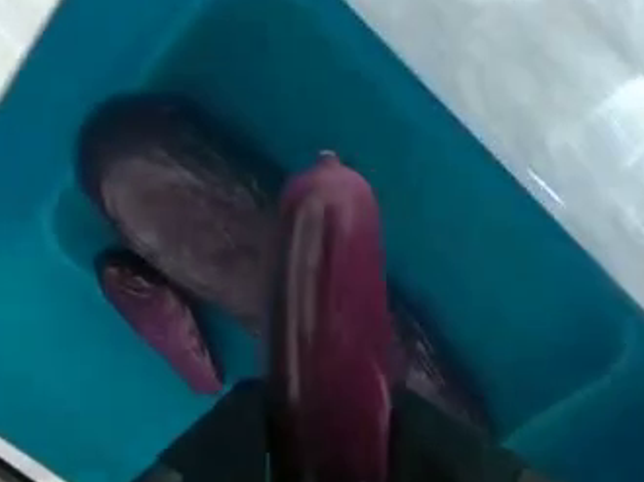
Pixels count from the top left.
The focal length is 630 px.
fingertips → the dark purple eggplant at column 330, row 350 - 2.3 cm
